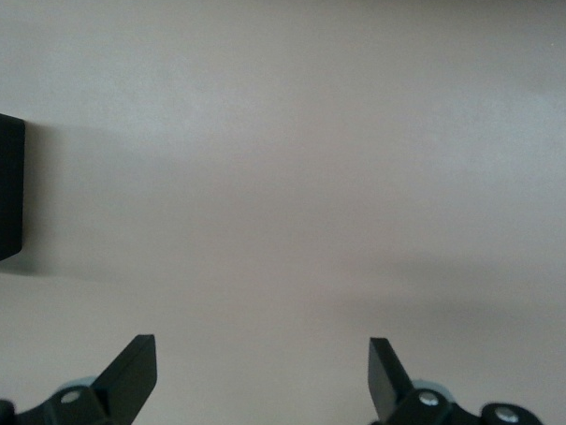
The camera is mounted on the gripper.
3D dist the point at (144, 36) to the point at (419, 301):
61.5 cm
the point at (419, 301) camera depth:
59.4 cm
the point at (6, 38) depth:
58.0 cm
the point at (144, 36) distance from viewpoint:
56.8 cm
